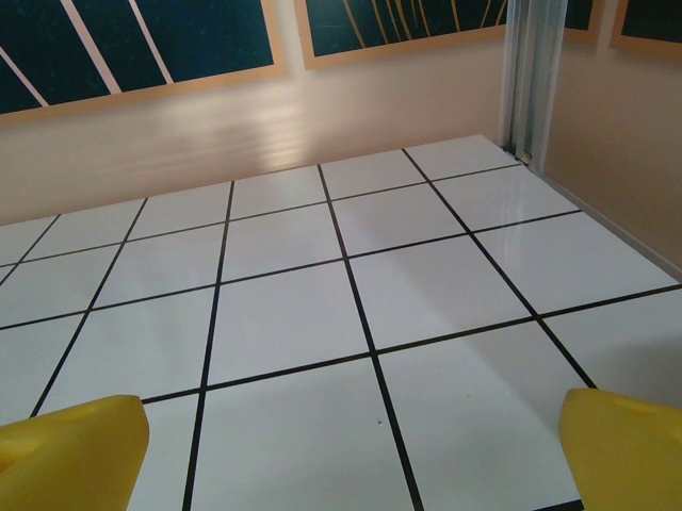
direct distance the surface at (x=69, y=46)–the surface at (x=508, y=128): 47 centimeters
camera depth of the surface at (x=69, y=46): 40 centimeters
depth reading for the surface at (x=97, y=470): 8 centimeters
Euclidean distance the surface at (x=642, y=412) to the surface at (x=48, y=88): 53 centimeters
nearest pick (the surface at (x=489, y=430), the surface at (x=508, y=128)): the surface at (x=489, y=430)
